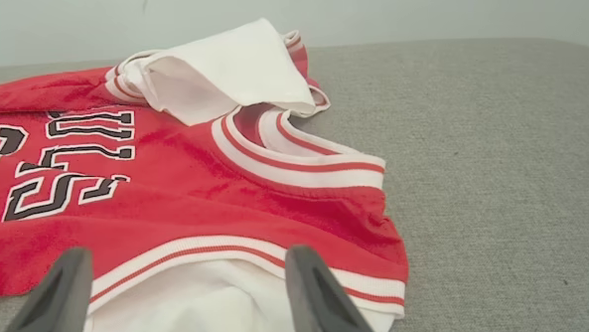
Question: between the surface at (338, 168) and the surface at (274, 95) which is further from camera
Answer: surface at (274, 95)

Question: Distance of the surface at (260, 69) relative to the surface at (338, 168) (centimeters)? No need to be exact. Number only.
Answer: 11

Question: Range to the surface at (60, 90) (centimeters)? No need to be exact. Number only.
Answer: 32

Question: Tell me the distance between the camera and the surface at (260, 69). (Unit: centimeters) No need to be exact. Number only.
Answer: 33

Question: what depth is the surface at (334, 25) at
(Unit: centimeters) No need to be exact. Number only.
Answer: 61

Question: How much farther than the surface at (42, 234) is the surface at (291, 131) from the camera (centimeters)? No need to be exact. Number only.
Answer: 6

